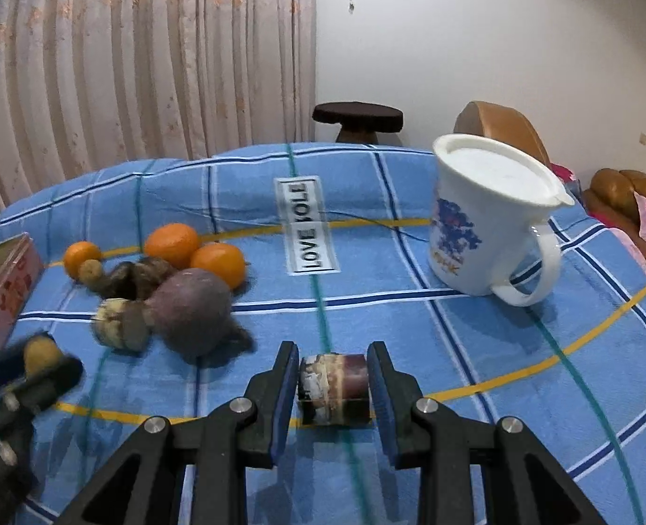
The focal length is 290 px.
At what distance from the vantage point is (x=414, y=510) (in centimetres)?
8.9

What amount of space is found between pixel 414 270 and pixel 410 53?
7.380ft

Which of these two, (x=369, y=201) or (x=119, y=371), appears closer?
(x=119, y=371)

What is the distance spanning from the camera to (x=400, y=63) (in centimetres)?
177.4

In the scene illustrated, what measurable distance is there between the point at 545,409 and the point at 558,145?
8.333ft

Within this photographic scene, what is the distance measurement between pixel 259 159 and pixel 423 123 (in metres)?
2.189

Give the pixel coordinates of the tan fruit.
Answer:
[43,351]

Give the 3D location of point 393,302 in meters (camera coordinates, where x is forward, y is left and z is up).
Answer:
(0.193, -0.048, -0.027)

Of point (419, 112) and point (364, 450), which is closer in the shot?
point (364, 450)

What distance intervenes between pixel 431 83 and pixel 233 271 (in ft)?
7.485

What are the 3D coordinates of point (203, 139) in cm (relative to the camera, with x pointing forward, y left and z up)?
(129.5, 60.8, 63.1)

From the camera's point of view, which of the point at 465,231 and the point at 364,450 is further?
the point at 465,231

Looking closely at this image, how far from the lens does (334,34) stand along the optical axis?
1766mm

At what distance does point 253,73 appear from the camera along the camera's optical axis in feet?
4.918

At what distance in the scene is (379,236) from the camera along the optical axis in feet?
0.801

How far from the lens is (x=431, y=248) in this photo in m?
0.212

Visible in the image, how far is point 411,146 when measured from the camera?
2151mm

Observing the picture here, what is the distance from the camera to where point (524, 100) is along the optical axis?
5.104 feet
